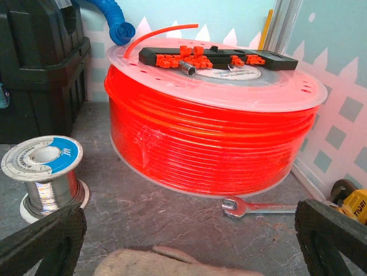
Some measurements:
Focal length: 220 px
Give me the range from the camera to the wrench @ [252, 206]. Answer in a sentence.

Along the camera's viewing axis, the wrench @ [252, 206] is 10.0in out.

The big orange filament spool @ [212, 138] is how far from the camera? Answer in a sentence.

The z-distance from the camera to the big orange filament spool @ [212, 138] is 8.7in.

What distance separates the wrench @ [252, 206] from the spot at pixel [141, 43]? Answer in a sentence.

A string stretched from the wrench @ [252, 206] to the spot at pixel [141, 43] would measure 11.0in.

